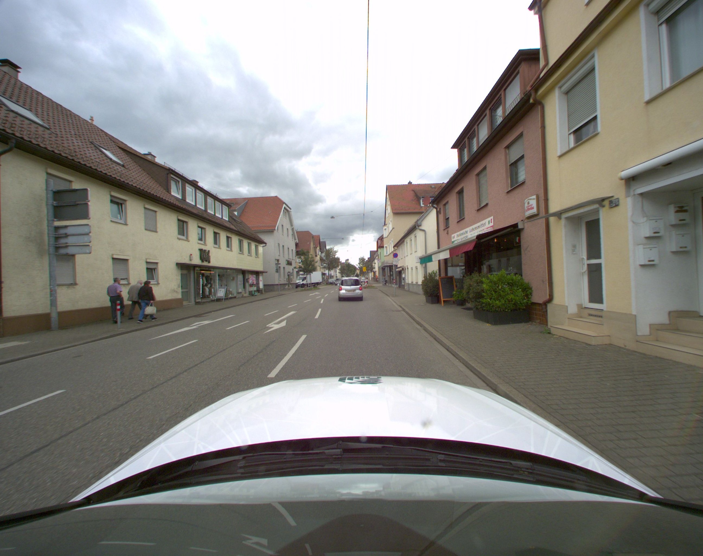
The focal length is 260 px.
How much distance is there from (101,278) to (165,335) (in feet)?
19.1

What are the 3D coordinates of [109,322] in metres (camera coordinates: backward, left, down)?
(-10.33, 9.70, 1.80)

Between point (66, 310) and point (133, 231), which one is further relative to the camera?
point (133, 231)

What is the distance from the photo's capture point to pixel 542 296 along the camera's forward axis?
673 cm

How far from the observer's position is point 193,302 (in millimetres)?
17106

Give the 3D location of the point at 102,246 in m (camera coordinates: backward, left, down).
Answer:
(-11.00, 10.61, -1.25)

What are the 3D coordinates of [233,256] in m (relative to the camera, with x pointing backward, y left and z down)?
(-23.07, 10.75, -1.74)

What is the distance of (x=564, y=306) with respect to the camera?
589 centimetres

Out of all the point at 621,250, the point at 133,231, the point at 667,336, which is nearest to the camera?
the point at 667,336

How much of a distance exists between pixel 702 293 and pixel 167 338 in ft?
37.8

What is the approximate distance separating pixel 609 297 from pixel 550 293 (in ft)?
4.56

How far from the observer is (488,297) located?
24.1 ft

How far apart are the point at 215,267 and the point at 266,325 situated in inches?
511

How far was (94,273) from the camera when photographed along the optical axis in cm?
1059

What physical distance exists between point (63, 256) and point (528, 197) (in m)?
15.5

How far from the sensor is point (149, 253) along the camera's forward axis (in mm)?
13488

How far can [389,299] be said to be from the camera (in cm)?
1824

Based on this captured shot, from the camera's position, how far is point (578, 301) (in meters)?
5.81

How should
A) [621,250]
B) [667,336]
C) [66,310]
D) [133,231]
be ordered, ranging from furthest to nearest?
[133,231] > [66,310] > [621,250] > [667,336]

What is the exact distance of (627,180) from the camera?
451 cm

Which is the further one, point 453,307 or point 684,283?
point 453,307

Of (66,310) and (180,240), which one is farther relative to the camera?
(180,240)

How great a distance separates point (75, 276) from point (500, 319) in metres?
14.9
